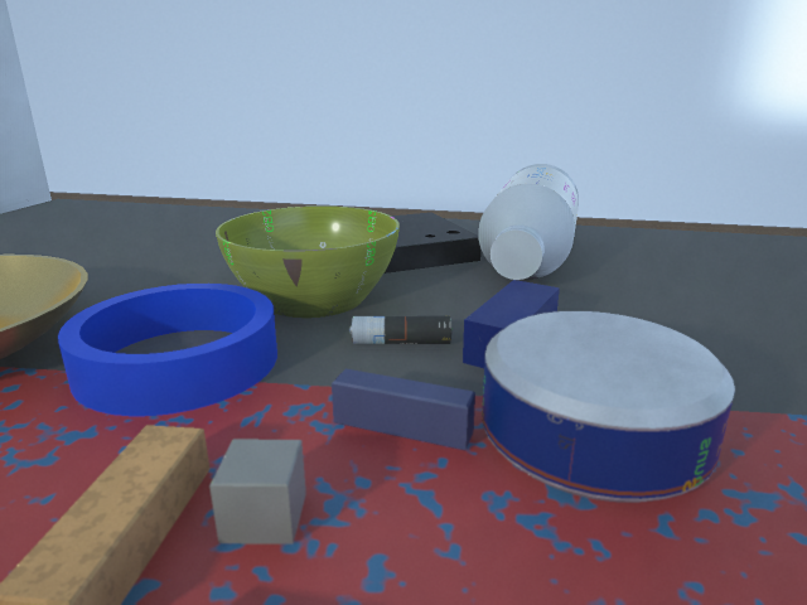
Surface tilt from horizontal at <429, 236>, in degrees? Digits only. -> 1
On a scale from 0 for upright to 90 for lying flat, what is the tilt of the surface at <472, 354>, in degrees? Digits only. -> 0
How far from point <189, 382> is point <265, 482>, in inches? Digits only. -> 3.4
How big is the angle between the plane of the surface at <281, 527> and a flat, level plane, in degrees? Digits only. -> 90
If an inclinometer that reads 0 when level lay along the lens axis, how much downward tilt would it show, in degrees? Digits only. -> 22
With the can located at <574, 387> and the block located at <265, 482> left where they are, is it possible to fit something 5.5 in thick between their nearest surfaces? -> No.
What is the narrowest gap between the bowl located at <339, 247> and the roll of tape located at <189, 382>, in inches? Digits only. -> 0.3
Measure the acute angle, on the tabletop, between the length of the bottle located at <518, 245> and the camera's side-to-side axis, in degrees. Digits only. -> 73
